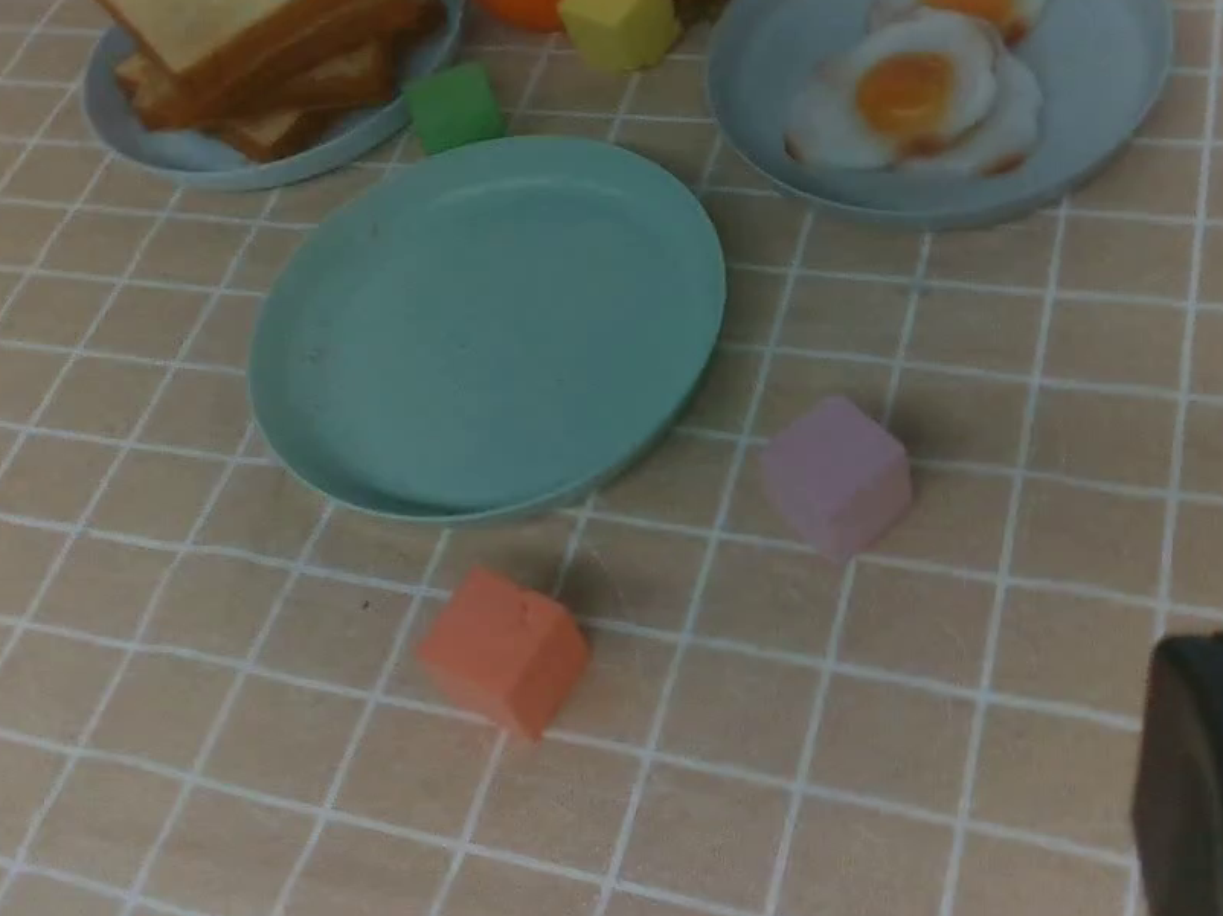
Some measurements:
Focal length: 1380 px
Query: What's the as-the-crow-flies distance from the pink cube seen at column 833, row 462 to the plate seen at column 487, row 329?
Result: About 6.6 inches.
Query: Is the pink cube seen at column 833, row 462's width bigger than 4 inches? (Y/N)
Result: N
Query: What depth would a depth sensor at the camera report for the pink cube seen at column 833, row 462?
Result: Somewhere near 17.2 inches.
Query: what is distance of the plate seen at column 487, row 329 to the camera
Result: Roughly 21.2 inches from the viewpoint.
